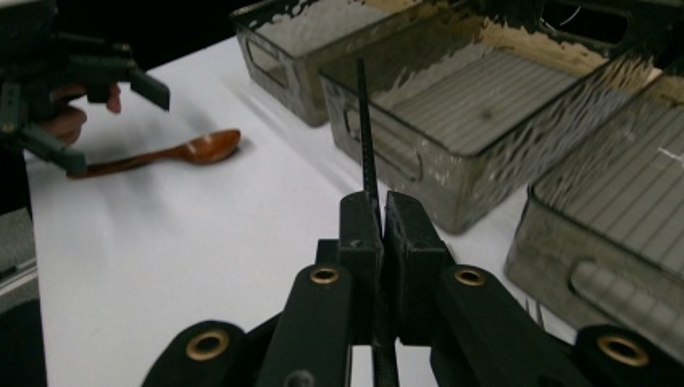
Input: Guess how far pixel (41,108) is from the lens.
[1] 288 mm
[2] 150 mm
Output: 1
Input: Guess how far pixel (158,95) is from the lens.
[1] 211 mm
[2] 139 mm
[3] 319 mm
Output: 3
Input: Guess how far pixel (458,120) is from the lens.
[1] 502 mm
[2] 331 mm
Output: 2
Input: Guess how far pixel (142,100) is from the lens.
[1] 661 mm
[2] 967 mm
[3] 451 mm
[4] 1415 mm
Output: 3
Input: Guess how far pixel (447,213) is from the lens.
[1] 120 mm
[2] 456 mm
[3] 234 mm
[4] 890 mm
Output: 3
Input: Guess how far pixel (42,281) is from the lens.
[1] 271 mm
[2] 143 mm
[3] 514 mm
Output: 1
